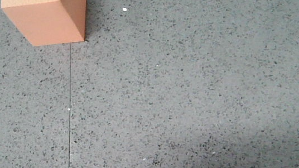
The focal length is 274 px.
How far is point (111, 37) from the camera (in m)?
0.31
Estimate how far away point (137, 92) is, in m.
0.28
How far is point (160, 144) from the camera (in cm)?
26.4
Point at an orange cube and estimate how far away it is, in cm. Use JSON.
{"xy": [47, 17], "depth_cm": 27.3}
